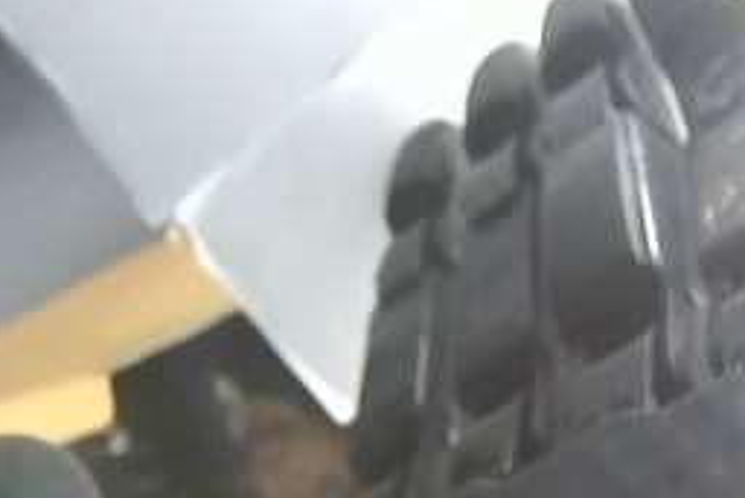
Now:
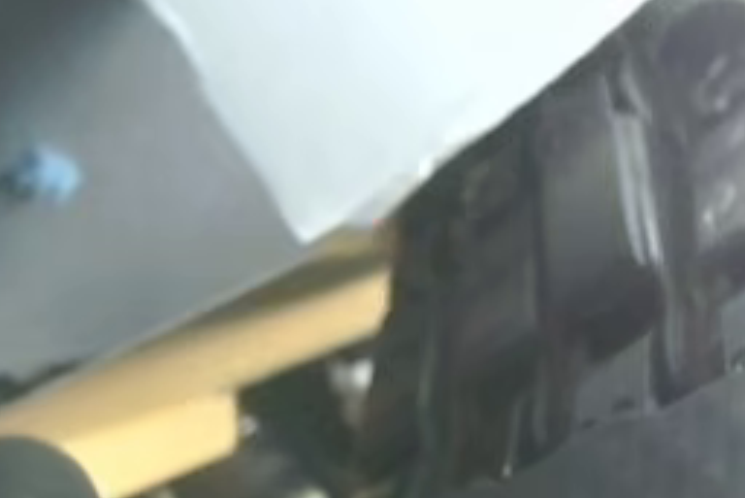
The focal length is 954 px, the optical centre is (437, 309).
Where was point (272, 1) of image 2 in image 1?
[120, 68]
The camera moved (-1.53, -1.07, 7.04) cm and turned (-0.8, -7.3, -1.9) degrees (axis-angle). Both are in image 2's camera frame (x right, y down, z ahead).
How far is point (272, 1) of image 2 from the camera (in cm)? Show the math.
Match in image 1: (120, 68)
Lens distortion: small
With the camera's turn undone = (120, 68) rotated by (0.8, 7.3, 1.9) degrees = (257, 54)
Disparity in y = 54 - 1 = 53 px
Pixels from centre = 54 - 309 = -255 px
Depth = (focal length * move down - pixels from centre * move ahead) / disparity = (954 * (-1.07) - (-255) * 7.04) / 53 = (-1020.78 - (-1795.2)) / 53 = 774.42 / 53 = 14.6 cm
